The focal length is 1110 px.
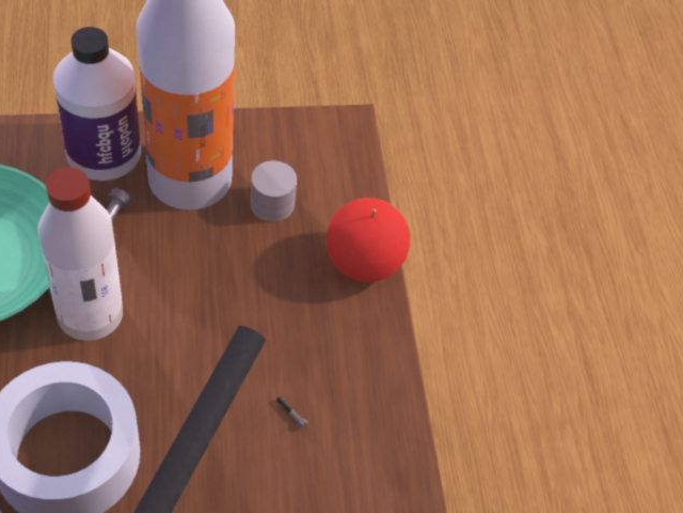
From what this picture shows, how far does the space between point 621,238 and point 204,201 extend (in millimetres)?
1196

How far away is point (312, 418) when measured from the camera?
2.911 feet

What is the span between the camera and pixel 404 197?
2.015m

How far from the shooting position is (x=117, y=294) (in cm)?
88.9

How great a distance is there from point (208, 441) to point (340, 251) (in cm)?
24.4

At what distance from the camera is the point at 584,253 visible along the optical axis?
1.981 metres

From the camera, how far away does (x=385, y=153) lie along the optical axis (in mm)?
2070

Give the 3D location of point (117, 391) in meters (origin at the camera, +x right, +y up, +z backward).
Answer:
(-0.168, -0.101, -0.831)

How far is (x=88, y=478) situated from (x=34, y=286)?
196mm

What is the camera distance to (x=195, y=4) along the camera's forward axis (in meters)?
0.818

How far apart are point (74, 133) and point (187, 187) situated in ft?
0.352

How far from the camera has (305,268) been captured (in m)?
0.968

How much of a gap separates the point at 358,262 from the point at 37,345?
0.270m

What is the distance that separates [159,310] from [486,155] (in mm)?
1256

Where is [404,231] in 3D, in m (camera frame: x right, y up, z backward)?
(0.053, 0.021, -0.933)

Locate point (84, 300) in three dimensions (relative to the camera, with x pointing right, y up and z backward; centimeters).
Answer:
(-19.9, -3.4, -85.8)

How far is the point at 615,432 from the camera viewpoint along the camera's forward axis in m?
1.785

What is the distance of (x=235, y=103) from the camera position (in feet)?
6.907

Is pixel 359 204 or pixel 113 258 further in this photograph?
pixel 359 204
